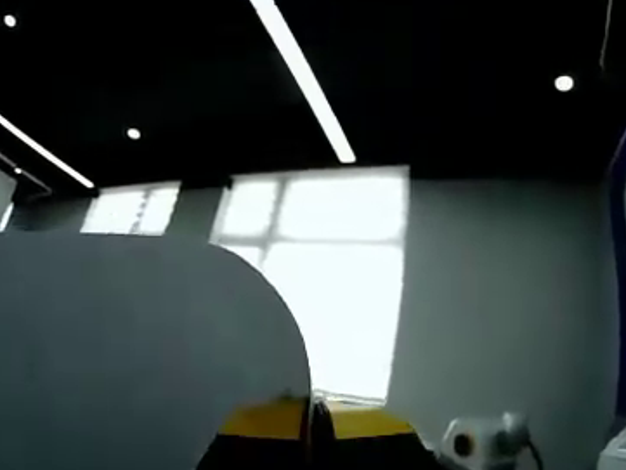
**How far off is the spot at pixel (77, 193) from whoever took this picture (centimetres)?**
Its depth is about 466.5 centimetres.

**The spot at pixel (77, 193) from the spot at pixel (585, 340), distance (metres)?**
About 6.210 metres, straight-line.

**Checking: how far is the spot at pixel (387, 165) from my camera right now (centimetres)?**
The camera is 303.2 centimetres from the spot at pixel (387, 165).

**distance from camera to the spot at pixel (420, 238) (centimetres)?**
Looks like 265.3 centimetres.

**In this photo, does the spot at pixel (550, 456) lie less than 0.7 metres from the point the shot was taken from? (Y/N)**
N

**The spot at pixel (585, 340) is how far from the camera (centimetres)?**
I'd say 189.3 centimetres.

